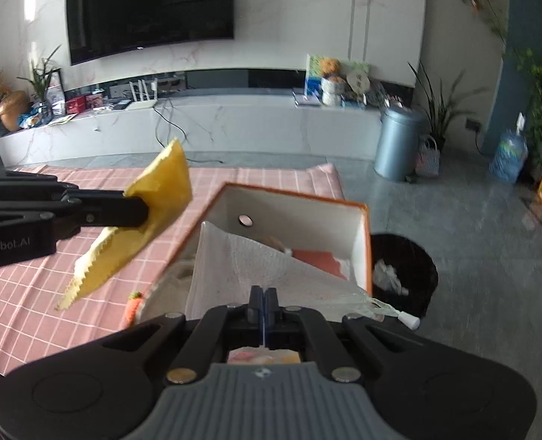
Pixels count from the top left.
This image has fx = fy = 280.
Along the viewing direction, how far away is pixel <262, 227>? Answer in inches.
17.3 in.
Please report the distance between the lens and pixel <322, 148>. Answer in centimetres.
164.7 cm.
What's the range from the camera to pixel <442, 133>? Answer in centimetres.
152.4 cm.
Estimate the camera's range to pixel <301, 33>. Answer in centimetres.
143.3 cm.
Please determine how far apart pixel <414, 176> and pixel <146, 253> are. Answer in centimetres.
156.1 cm.
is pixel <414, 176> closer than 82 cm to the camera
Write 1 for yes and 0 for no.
0
